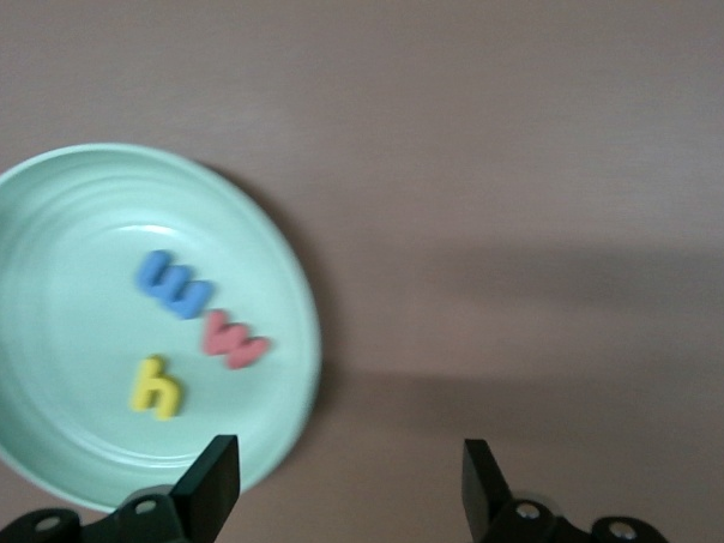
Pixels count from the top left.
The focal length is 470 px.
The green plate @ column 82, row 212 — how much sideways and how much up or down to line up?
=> It needs 5.9 in left and 3.8 in up.
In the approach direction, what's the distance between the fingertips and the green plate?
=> About 3.6 in along the axis.
